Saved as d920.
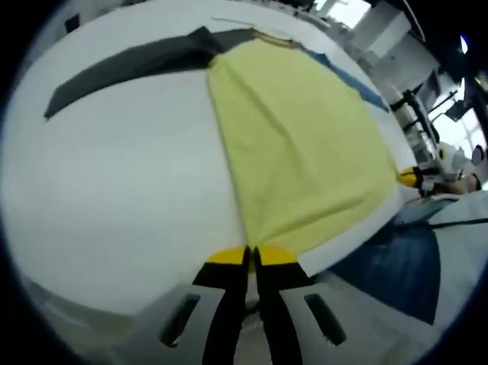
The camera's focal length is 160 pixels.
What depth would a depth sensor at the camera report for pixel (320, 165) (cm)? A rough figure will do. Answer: approximately 17 cm
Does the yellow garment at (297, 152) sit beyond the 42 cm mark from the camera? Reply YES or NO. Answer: NO
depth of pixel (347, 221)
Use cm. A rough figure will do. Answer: approximately 16 cm
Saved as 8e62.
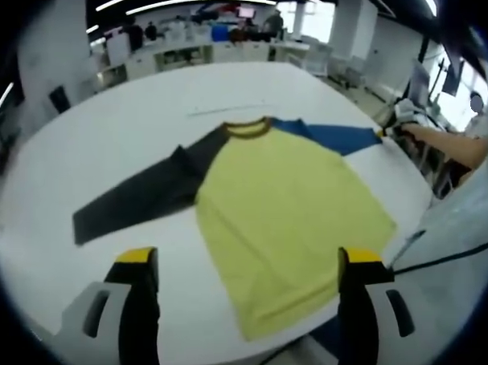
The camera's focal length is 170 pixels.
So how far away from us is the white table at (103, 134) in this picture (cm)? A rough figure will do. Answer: approximately 41 cm
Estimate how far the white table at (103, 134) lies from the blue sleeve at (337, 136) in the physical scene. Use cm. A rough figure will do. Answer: approximately 75 cm
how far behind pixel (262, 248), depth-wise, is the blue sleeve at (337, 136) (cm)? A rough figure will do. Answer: approximately 20 cm
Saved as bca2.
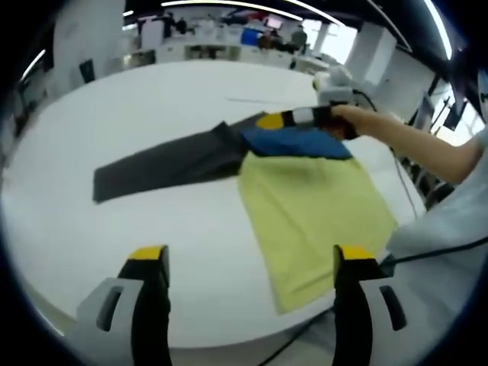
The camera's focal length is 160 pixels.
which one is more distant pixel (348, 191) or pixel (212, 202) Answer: pixel (348, 191)
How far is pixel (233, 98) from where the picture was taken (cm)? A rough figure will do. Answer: approximately 48 cm
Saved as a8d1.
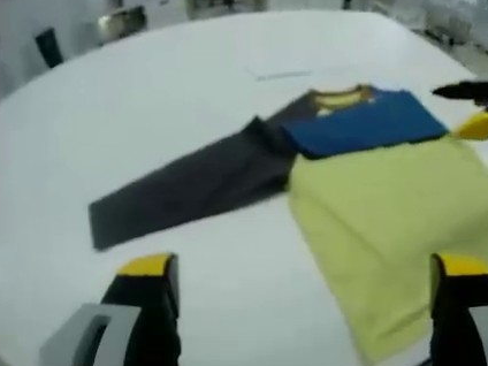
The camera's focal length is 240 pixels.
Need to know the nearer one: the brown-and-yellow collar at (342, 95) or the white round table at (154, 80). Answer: the brown-and-yellow collar
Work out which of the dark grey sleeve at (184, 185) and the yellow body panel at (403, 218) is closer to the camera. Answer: the yellow body panel
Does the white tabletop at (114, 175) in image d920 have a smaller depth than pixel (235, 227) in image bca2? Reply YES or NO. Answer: YES
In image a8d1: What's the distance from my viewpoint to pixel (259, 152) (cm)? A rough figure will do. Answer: approximately 37 cm
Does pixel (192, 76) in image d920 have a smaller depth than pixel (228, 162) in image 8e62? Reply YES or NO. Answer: YES
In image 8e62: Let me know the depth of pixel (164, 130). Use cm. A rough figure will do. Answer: approximately 41 cm
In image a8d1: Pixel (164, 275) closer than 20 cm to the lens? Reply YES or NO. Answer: YES
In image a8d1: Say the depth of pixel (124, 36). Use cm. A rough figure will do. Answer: approximately 258 cm
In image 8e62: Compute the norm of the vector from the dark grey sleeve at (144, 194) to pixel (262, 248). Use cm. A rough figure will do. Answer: approximately 24 cm
